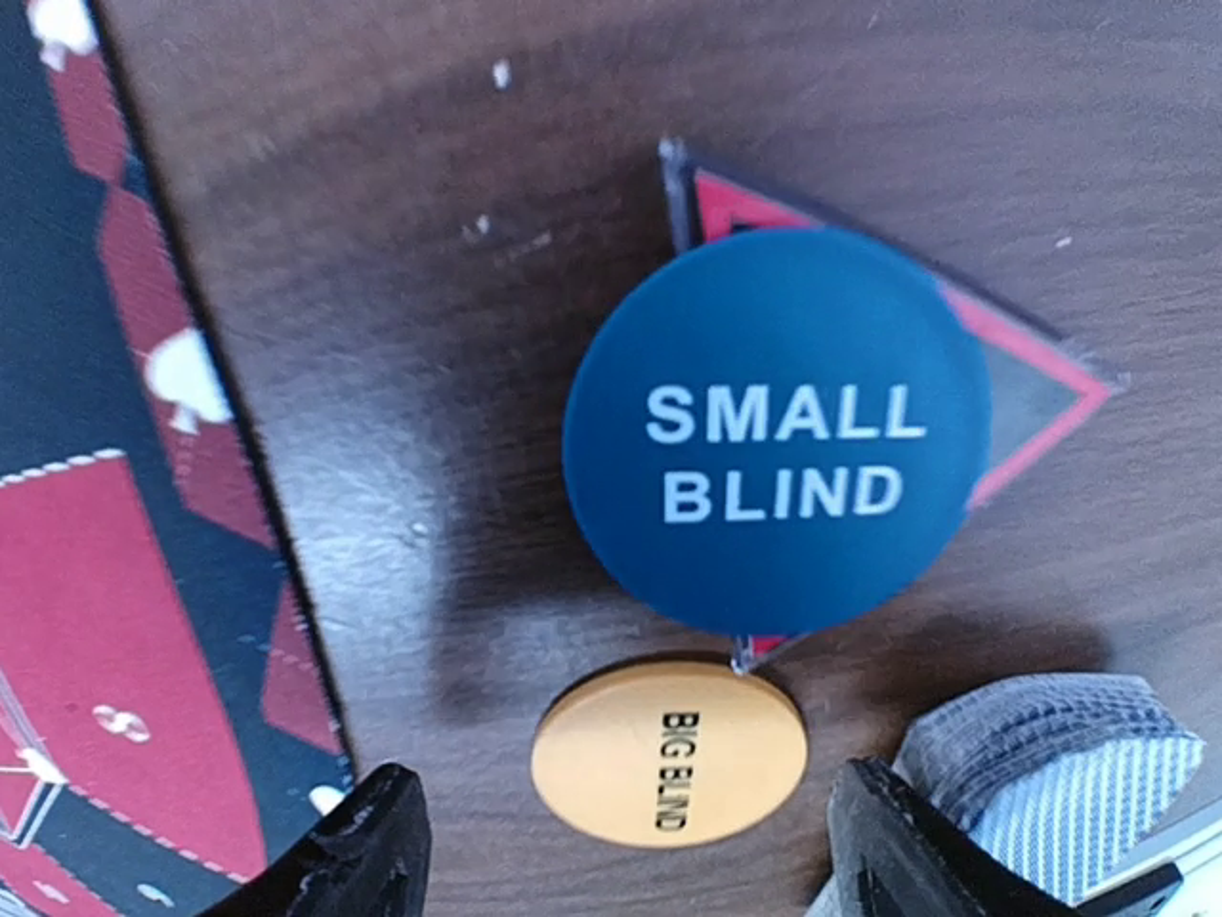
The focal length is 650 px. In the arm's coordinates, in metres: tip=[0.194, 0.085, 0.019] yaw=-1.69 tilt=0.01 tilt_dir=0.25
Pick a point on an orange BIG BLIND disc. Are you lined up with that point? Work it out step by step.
Orange BIG BLIND disc: at (669, 746)
Spot straight below the gripper: (629, 751)
Gap right in the image ~ 0.007 m
Gap up in the image ~ 0.001 m
Image right, in the arm's axes = (cos(yaw), sin(yaw)) = (cos(-1.69), sin(-1.69)) = (-0.119, -0.993)
Image up, in the arm's axes = (-sin(yaw), cos(yaw)) = (0.993, -0.119)
Move = gap right * image right + gap up * image up = 0.007 * (-0.119, -0.993) + 0.001 * (0.993, -0.119) = (0.000, -0.007) m
New position = tip + move = (0.194, 0.085) + (0.000, -0.007) = (0.194, 0.078) m
Length of the move = sqrt(0.000**2 + (-0.007)**2) = 0.007 m
Lined up (within 0.02 m)? 0.007 < 0.02, so yes
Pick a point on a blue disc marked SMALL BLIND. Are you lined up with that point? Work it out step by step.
Blue disc marked SMALL BLIND: at (778, 428)
Spot straight below the gripper: (629, 751)
Gap right in the image ~ 0.017 m
Gap up in the image ~ 0.062 m
Image right, in the arm's axes = (cos(yaw), sin(yaw)) = (cos(-1.69), sin(-1.69)) = (-0.119, -0.993)
Image up, in the arm's axes = (-sin(yaw), cos(yaw)) = (0.993, -0.119)
Move = gap right * image right + gap up * image up = 0.017 * (-0.119, -0.993) + 0.062 * (0.993, -0.119) = (0.060, -0.024) m
New position = tip + move = (0.194, 0.085) + (0.060, -0.024) = (0.254, 0.061) m
Length of the move = sqrt(0.060**2 + (-0.024)**2) = 0.065 m
Lined up (within 0.02 m)? 0.065 >= 0.02, so no
